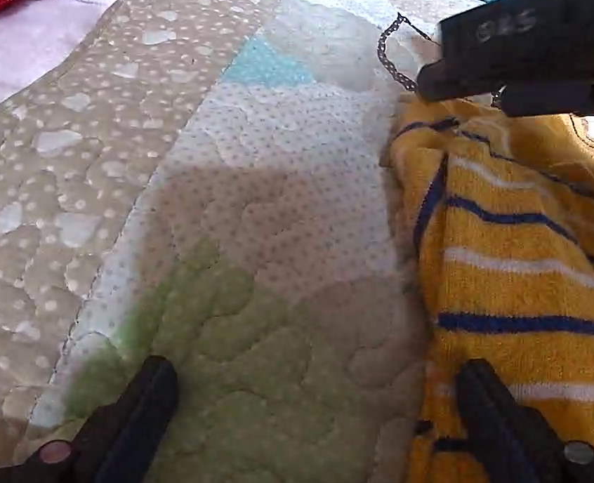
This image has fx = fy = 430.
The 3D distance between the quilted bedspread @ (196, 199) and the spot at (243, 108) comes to 2.4 in.
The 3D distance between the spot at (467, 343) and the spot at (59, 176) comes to 5.8 in.
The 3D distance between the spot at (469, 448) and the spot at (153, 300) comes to 3.7 in.
